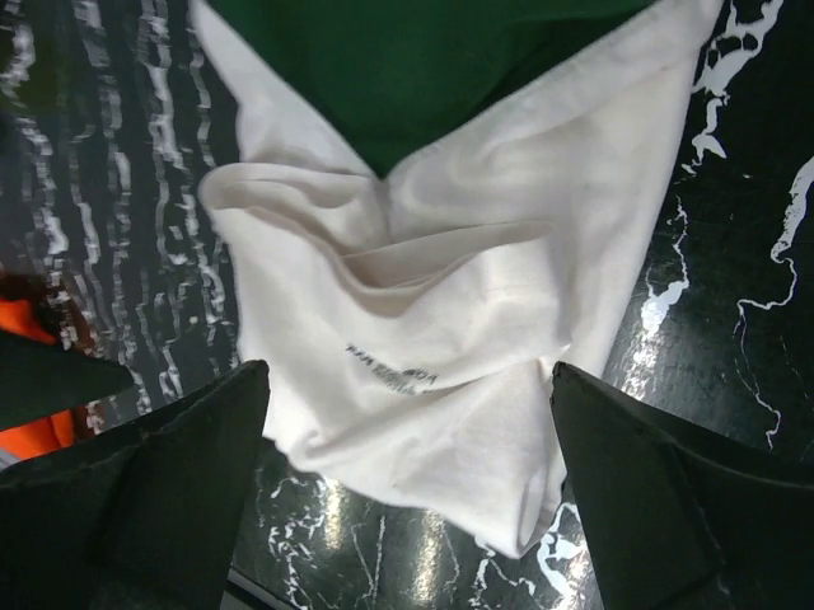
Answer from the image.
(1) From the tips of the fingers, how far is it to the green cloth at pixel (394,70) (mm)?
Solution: 147
